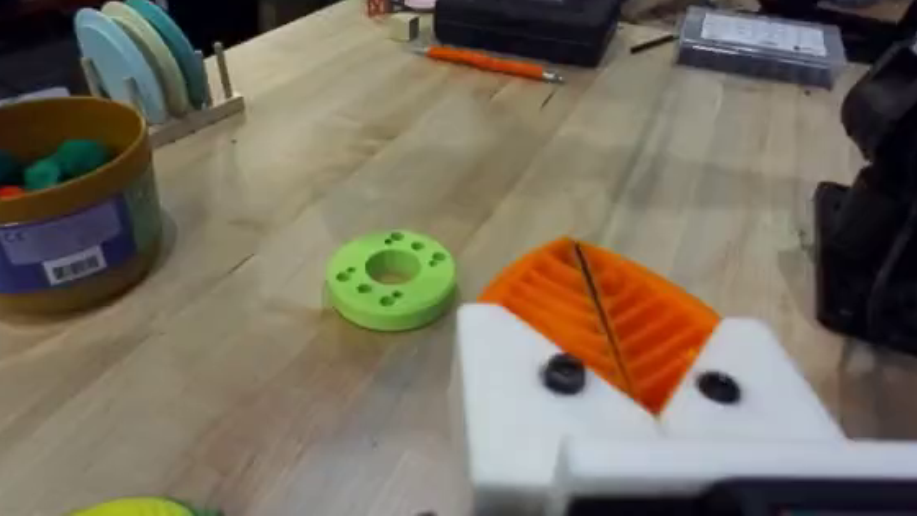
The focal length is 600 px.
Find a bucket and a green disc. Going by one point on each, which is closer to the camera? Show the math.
Bucket: at (53, 248), depth ≈ 35.7 cm
Green disc: at (392, 269), depth ≈ 43.0 cm
Compare the depths: 35.7 < 43.0
Closer: bucket
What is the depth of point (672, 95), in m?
0.709
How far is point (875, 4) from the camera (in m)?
1.246
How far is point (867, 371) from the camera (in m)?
0.374
